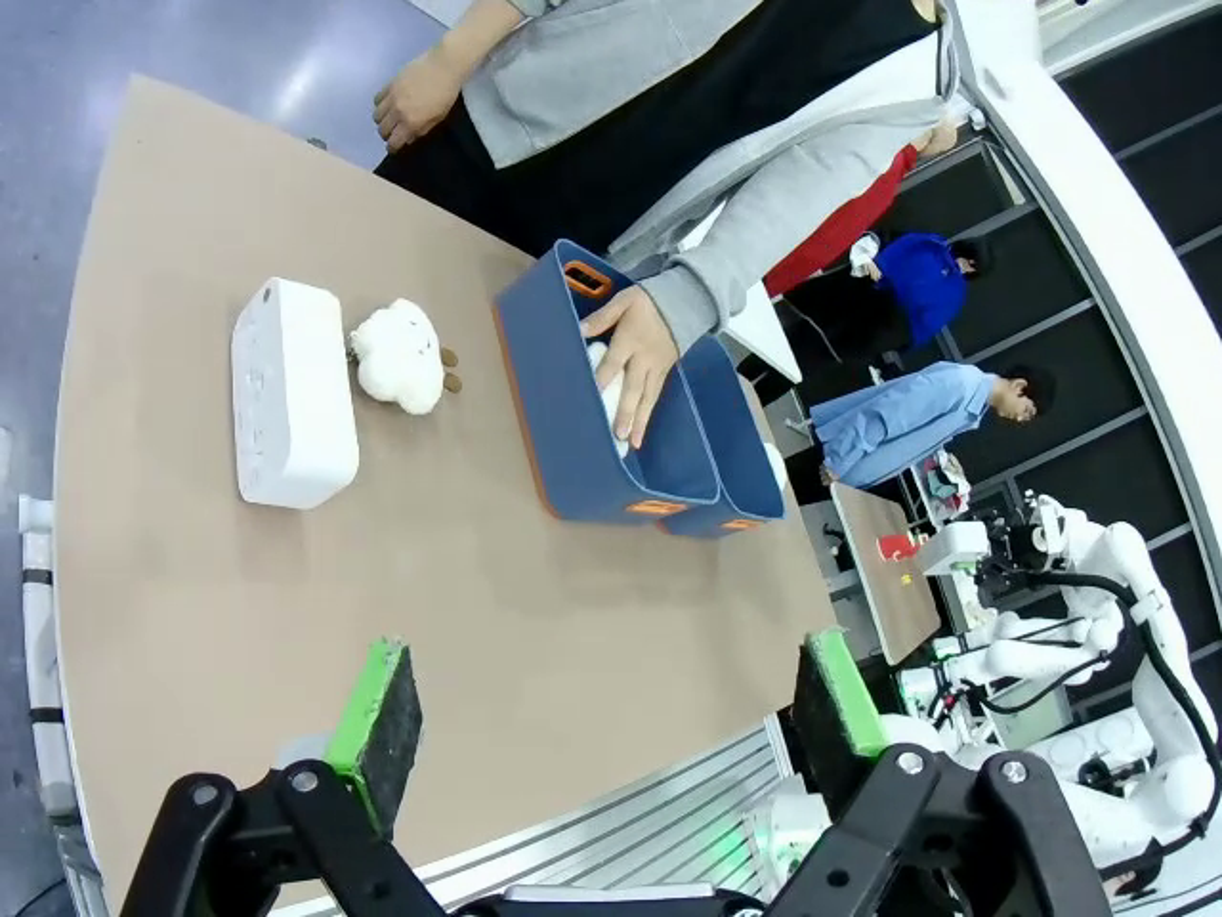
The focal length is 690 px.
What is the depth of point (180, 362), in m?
0.374
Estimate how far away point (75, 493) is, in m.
0.290
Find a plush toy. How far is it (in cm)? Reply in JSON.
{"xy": [400, 356], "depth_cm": 48.6}
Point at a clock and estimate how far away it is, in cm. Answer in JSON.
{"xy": [293, 392], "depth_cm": 35.8}
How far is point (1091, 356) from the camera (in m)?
4.030
